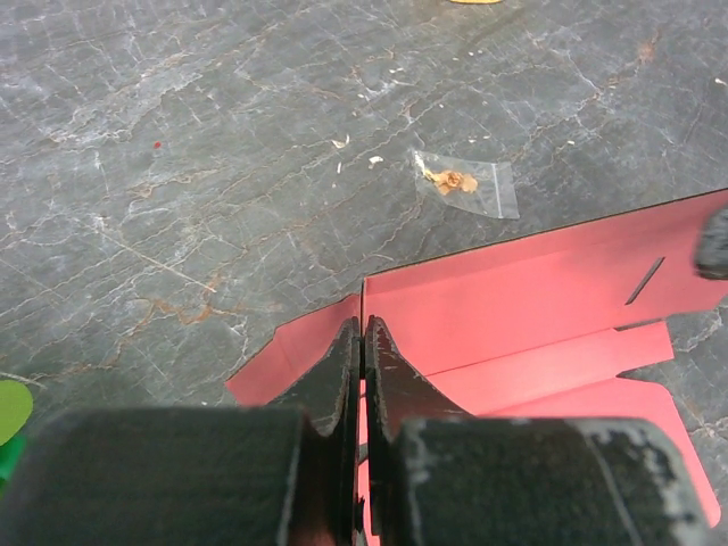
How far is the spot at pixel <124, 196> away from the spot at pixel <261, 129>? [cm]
8.9 cm
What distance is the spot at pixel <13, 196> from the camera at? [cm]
24.6 cm
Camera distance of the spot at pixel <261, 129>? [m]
0.276 m
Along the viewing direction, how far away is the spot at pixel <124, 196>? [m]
0.252 m
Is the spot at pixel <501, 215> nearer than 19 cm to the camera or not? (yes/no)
no
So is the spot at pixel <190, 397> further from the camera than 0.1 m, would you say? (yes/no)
yes
